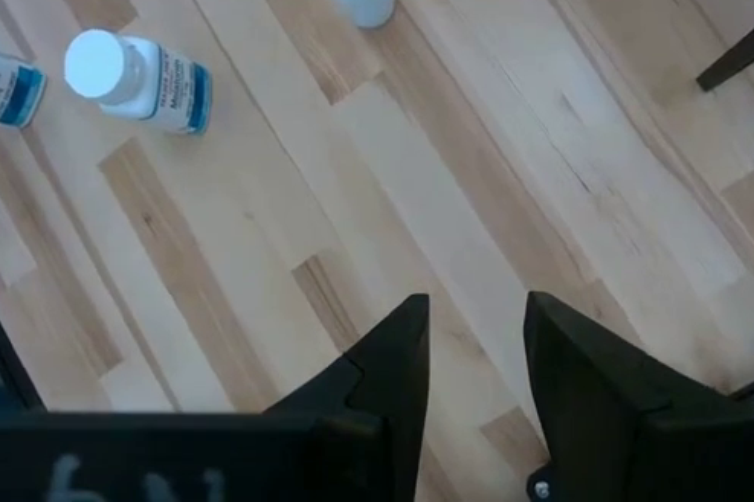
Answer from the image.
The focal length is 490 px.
I'm curious how wide the white bottle at column 148, row 87 is. Give it in centimeters. Format: JSON
Answer:
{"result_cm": 4.8}
What distance is the cap at column 98, row 75 from the camera at, in centimeters? Format: JSON
Answer:
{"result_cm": 27.7}
